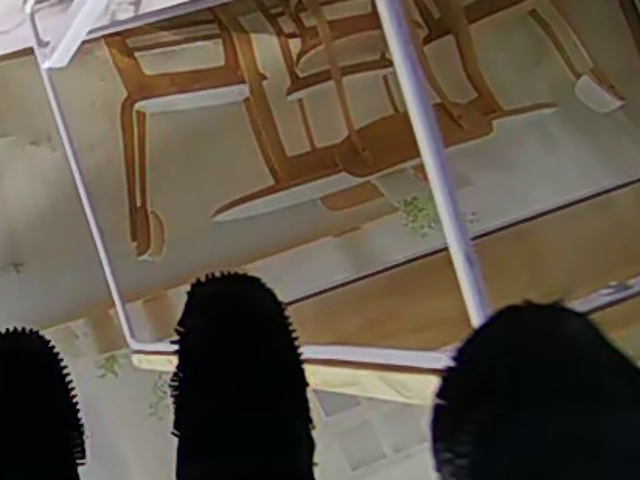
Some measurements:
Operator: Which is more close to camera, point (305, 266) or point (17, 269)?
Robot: point (17, 269)
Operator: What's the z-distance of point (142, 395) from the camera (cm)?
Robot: 73.5
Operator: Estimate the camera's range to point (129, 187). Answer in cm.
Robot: 80.4
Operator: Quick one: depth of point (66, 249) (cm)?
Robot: 75.4
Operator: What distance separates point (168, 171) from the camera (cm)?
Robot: 83.0
